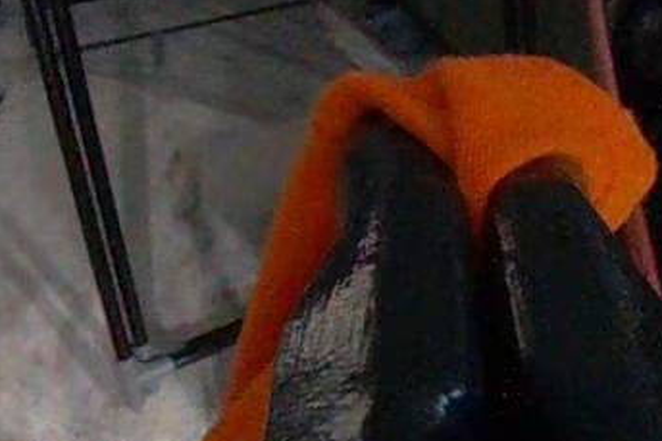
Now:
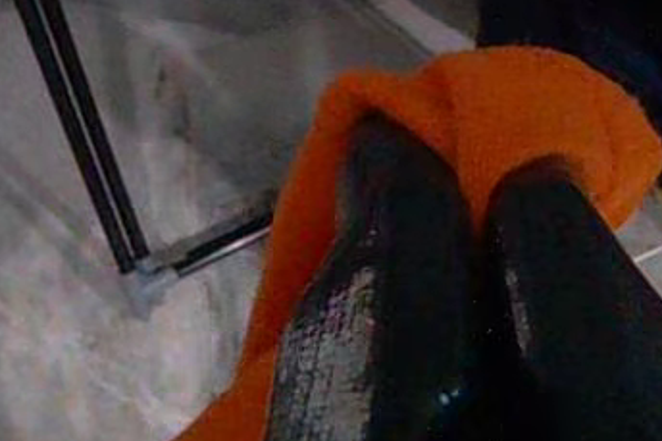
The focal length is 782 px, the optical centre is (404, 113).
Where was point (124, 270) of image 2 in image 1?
[121, 356]
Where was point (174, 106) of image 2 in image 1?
[185, 188]
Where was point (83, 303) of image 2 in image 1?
[75, 387]
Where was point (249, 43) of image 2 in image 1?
[266, 130]
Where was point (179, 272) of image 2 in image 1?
[177, 362]
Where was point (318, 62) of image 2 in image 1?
hidden
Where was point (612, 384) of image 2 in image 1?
on the gripper
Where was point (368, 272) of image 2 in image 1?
on the gripper
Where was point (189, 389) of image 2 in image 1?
out of view
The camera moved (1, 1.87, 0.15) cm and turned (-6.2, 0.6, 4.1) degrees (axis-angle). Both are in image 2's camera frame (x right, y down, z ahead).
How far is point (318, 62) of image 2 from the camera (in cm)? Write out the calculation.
Match in image 1: hidden, so can't triangulate
Depth by eye: about 115.2 cm
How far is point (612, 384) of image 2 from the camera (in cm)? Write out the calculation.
Match in image 1: it moves with the camera, so can't triangulate
Depth by eye: about 5.8 cm
